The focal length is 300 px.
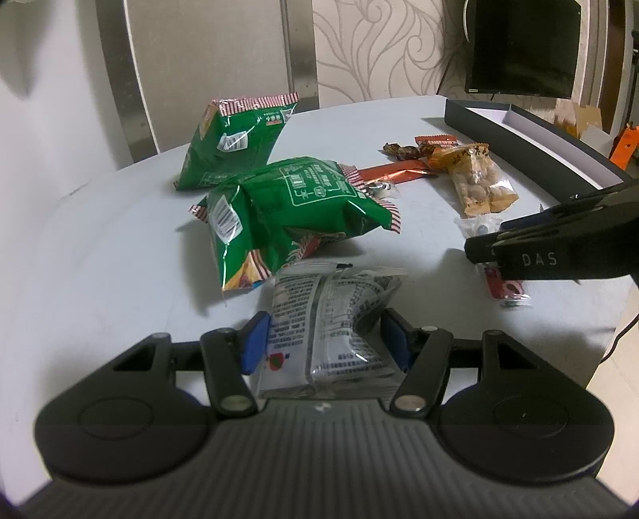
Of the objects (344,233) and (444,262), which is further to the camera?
(444,262)

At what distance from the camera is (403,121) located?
431mm

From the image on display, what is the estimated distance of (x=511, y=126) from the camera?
1.431 feet

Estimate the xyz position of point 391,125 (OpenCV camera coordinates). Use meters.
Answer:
(0.103, -0.178, 0.411)

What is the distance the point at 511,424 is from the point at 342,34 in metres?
0.70

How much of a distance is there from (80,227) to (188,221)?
0.546 ft

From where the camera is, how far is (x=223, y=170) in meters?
0.27

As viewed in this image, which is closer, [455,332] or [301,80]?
[455,332]

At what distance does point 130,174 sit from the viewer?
14.07 inches

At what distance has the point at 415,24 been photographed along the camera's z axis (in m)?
0.57

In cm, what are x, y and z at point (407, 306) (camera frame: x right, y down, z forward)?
(5.2, 3.9, 17.5)

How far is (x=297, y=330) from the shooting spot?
12.5 cm

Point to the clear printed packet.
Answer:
[328,331]

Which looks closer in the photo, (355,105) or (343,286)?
(343,286)

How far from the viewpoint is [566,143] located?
0.33 meters

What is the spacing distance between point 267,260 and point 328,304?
6.1 cm

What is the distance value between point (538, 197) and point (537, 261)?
0.21 metres

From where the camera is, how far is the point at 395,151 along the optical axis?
1.055ft
